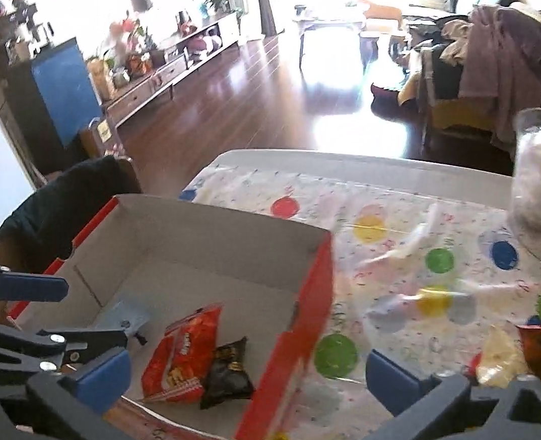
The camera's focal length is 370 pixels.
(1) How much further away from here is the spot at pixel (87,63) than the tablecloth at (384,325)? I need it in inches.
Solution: 73.5
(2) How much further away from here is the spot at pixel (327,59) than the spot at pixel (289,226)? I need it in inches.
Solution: 123.3
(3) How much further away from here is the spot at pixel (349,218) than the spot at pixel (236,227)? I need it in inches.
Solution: 4.6
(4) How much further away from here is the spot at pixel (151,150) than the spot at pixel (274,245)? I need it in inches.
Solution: 81.1
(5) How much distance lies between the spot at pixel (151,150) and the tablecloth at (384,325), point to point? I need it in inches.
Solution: 92.2
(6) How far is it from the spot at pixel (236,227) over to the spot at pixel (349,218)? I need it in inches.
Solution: 7.4
